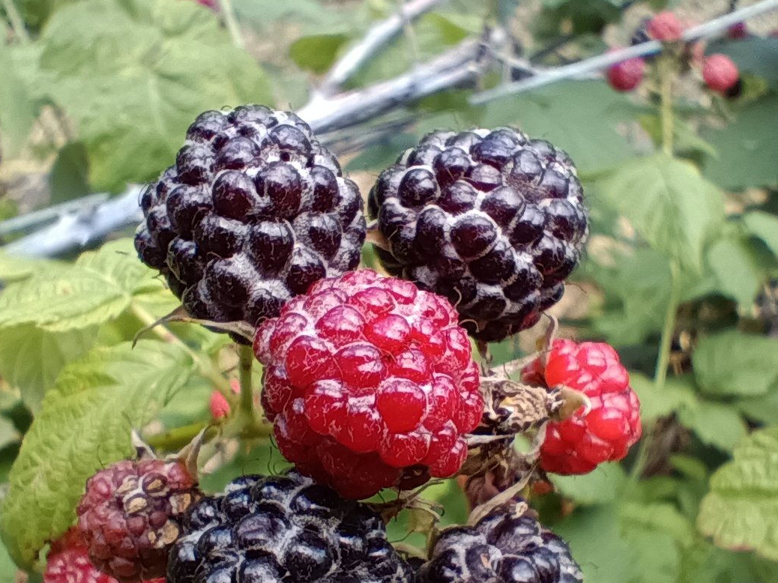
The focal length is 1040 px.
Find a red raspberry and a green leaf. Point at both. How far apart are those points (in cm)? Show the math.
Red raspberry: pixel (369, 384), depth ≈ 5.6 cm
Green leaf: pixel (84, 436), depth ≈ 7.2 cm
Offset in the image plane ≈ 2.1 cm
Depth offset = 7.2 - 5.6 = 1.6 cm
Straight-line distance = √(offset in the image plane² + depth offset²) = √(2.1² + 1.6²) = 2.6 cm
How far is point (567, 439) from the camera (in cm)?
6.9
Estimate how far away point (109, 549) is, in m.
0.063
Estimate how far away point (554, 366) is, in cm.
7.2
